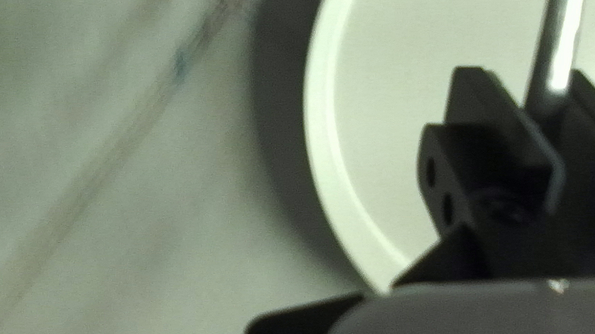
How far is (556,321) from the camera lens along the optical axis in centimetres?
8.0

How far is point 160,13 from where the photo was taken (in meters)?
0.306

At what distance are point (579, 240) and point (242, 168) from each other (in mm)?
202

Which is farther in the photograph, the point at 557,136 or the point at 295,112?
the point at 295,112

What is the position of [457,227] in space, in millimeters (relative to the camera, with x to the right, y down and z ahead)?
(25, 9, 120)

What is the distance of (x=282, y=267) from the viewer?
33.6 cm

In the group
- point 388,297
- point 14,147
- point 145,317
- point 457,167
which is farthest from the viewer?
point 145,317

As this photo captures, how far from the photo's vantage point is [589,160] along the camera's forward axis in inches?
5.34

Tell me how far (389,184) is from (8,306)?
181mm

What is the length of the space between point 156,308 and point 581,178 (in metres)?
0.235

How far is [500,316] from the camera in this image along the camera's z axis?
8.1 cm

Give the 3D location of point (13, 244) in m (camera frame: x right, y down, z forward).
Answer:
(-0.128, 0.035, 0.319)

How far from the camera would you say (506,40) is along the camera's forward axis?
32.4 cm

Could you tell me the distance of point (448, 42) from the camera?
321mm

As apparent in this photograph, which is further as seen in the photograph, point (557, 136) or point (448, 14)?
point (448, 14)

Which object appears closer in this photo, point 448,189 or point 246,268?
point 448,189

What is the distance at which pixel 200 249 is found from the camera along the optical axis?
330 mm

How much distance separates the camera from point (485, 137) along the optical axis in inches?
5.48

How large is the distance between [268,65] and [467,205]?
205 mm

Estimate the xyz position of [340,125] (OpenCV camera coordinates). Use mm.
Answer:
(18, -18, 318)

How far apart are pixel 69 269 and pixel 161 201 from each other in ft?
0.172

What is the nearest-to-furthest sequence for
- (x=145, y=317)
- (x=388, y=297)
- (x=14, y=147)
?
(x=388, y=297) → (x=14, y=147) → (x=145, y=317)

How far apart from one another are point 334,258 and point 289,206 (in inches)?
1.27
